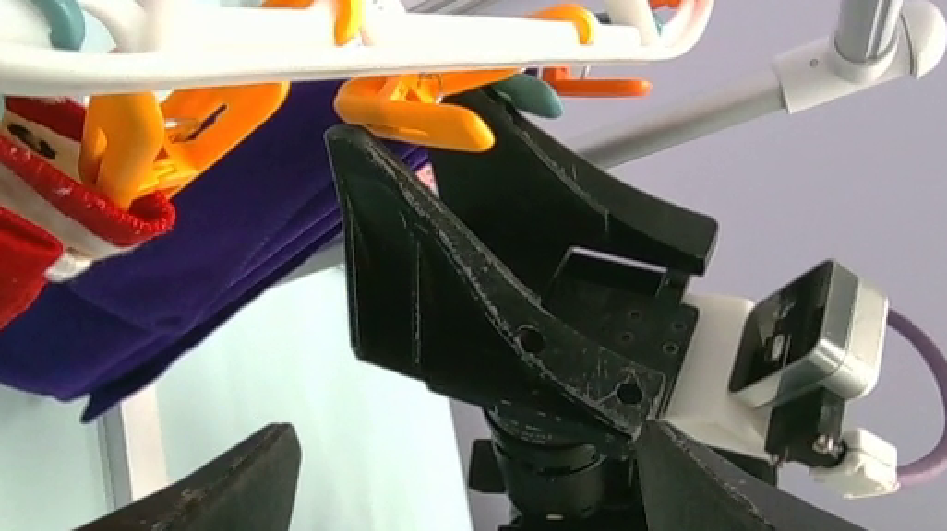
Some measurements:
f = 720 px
Is the closest approach of the TCP's axis to the orange clip near <397, 107> within 5 cm? (yes/no)

yes

quick check: the purple cloth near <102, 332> left or right of the tool tip
Tell me briefly.

Going by the photo, left.

Distance the end effector must still advance to come level with the purple cloth? Tell me briefly.

13.1 cm ahead.

